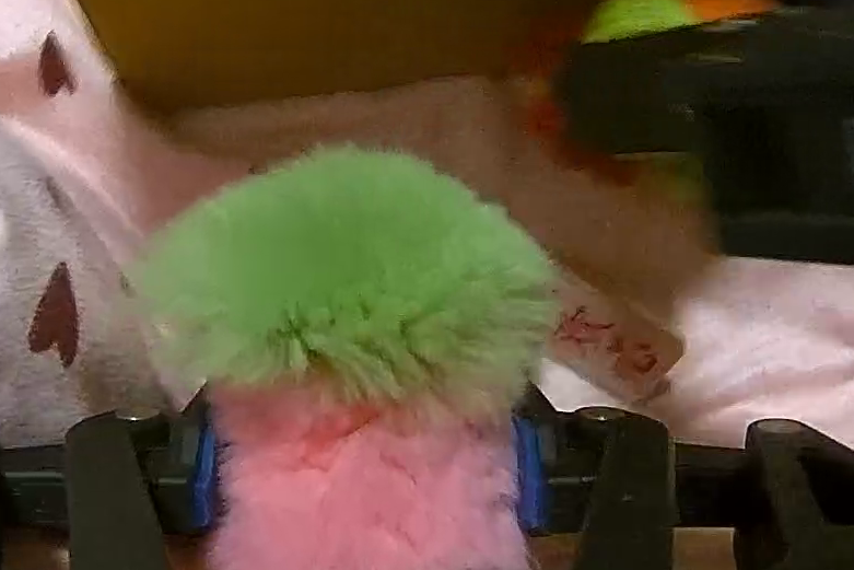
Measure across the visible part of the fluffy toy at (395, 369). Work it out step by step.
Real size ≈ 4.5 cm
Endpoints: (213, 406), (543, 339)
Size in pixels = √((543 - 213)² + (406 - 339)²) = 337 px
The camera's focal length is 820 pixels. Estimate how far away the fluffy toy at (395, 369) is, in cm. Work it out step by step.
Distance from the camera = focal length · real size / size in pixels = 820 · 4.5 / 337 = 10.9 cm
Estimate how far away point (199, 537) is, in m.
0.095
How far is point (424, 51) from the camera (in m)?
0.177
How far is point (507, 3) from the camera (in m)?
0.165
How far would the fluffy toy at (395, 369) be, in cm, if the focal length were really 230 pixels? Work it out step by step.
Distance from the camera = focal length · real size / size in pixels = 230 · 4.5 / 337 = 3.1 cm
